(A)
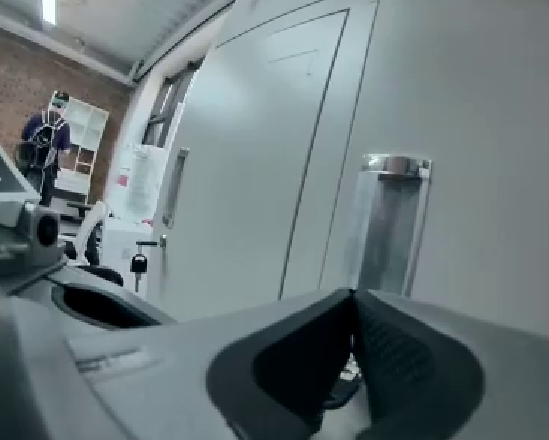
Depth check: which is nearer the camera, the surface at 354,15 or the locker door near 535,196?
The locker door near 535,196.
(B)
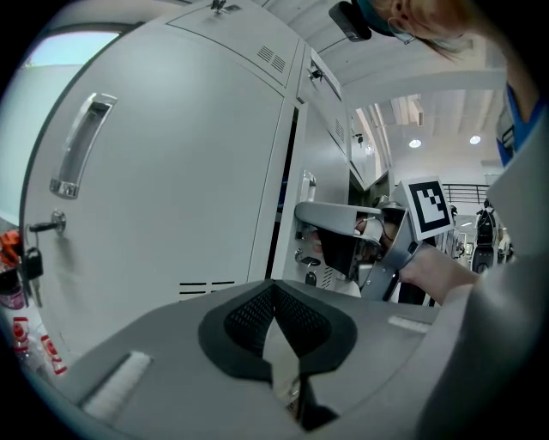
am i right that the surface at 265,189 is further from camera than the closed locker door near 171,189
Yes.
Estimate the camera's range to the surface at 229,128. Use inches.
About 5.4 in.
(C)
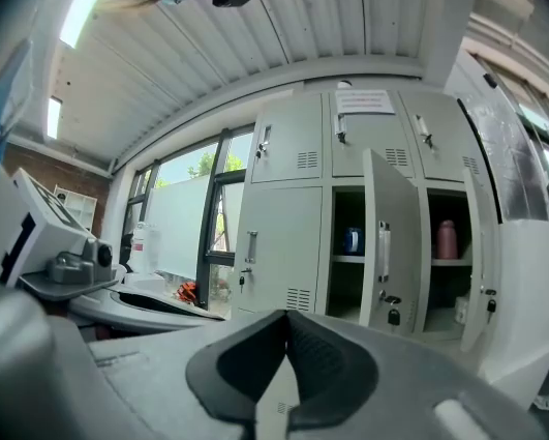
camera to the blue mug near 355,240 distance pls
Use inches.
About 17.4 in.
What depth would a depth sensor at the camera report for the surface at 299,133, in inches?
About 21.9 in.
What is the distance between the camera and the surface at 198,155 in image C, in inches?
About 85.1 in.
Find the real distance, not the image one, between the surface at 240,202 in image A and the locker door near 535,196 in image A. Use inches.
About 8.4 in.
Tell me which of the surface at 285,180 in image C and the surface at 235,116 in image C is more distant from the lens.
The surface at 235,116 in image C.
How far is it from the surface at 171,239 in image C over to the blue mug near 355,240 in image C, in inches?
About 90.1 in.
